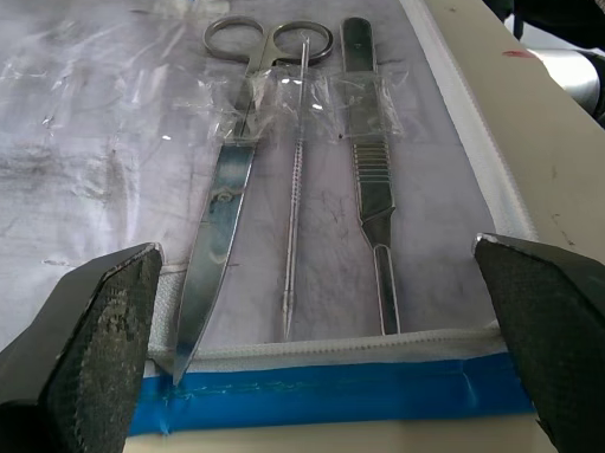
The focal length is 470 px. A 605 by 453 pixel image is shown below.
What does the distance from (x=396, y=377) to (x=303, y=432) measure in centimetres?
1.9

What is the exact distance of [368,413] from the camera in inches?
3.22

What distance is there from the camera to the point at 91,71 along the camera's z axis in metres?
0.133

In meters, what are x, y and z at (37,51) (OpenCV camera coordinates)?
(-0.084, -0.055, 0.139)

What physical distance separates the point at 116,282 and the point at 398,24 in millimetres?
126

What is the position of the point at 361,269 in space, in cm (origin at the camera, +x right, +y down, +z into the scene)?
(1.2, 0.9, 9.8)

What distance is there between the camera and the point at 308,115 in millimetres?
123

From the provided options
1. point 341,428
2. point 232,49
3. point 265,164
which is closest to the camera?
point 341,428

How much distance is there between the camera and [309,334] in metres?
0.088

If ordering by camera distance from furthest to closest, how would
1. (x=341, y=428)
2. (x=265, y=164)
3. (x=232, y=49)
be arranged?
(x=232, y=49) → (x=265, y=164) → (x=341, y=428)

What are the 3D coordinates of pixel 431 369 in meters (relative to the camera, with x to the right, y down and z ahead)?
(0.023, 0.025, 0.085)

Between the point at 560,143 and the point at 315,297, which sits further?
the point at 560,143

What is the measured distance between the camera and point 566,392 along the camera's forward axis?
0.071 m

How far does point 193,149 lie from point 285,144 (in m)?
0.023

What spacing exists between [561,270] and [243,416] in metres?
0.057

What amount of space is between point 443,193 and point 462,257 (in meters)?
0.017

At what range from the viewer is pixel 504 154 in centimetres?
12.4

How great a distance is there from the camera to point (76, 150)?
113 millimetres

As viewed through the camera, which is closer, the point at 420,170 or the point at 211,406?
the point at 211,406

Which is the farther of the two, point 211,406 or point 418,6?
point 418,6

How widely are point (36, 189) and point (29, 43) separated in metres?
0.068

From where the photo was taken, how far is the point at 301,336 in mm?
87

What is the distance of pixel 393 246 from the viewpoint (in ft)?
0.334
